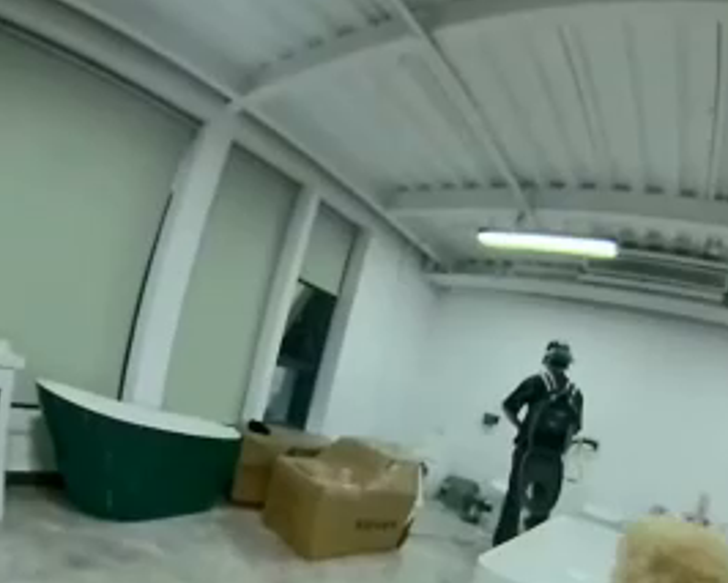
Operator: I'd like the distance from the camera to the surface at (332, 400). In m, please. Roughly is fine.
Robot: Close to 3.88 metres.
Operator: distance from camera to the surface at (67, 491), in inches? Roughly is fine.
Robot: I'd estimate 78 inches.
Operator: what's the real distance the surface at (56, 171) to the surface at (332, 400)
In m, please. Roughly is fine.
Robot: About 2.85 metres, straight-line.
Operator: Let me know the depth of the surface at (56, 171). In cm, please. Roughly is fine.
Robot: 229 centimetres, roughly.
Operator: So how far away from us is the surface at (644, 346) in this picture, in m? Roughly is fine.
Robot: Maybe 3.62 metres.
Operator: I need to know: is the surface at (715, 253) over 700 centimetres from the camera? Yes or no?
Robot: no
